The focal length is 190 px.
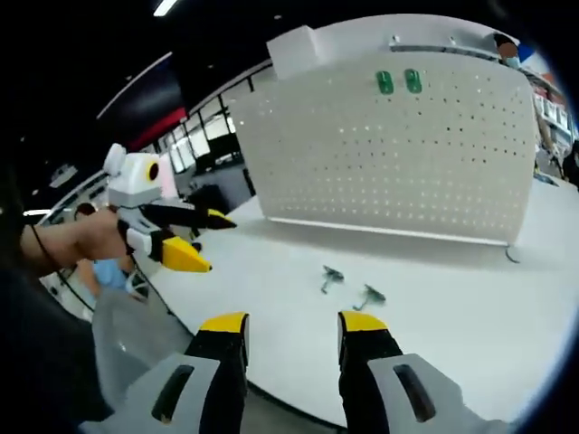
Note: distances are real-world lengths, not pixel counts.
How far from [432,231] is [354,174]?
21.2 centimetres

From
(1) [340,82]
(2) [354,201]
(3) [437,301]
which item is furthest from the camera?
(2) [354,201]

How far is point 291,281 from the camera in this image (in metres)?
0.356

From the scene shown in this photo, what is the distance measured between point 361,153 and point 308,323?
0.318 metres

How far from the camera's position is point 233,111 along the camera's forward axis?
437 mm

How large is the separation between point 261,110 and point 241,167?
2058 millimetres

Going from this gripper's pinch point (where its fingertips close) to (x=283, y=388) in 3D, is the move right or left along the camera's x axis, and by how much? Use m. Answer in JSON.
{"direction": "left", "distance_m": 0.023}

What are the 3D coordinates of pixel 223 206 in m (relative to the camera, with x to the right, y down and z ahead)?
(-1.041, -0.259, 2.723)

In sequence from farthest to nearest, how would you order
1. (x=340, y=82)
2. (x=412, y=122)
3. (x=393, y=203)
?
(x=393, y=203) → (x=340, y=82) → (x=412, y=122)

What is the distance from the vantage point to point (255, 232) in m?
0.560

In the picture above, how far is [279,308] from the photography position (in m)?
0.305

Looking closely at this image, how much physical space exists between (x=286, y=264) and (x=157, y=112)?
2.472ft

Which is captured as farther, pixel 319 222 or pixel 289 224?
pixel 289 224

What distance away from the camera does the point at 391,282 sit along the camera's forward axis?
0.284 metres

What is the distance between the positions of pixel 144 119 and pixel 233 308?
2.641ft

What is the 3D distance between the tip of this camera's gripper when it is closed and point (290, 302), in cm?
20.2

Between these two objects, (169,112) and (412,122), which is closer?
(412,122)

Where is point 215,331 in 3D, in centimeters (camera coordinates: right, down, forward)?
(-3.8, 5.3, 7.8)

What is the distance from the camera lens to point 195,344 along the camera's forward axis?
65mm

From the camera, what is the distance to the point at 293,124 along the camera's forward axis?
14.92 inches

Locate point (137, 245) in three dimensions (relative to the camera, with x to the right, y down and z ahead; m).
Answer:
(-0.152, 0.021, 0.141)

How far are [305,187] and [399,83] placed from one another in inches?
12.53

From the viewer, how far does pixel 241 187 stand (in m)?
2.469

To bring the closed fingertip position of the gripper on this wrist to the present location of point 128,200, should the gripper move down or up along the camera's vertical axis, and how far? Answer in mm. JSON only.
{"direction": "up", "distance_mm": 82}

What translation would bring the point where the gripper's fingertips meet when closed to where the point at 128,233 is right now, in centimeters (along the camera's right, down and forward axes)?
(-17.4, -4.6, 1.0)

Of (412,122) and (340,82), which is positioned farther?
(340,82)

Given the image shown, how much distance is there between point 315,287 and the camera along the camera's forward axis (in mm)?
329
